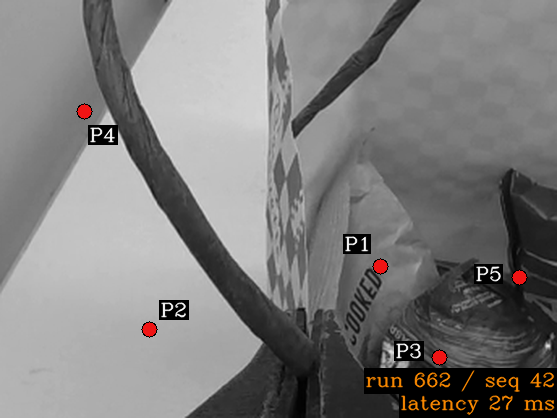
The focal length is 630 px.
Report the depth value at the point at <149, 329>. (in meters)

0.433 m

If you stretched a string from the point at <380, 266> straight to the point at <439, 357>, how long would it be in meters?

0.058 m

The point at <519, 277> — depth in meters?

0.335 m

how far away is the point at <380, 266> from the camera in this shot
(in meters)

0.298 m

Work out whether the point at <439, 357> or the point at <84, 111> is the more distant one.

the point at <84, 111>

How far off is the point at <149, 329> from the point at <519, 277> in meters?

0.242 m

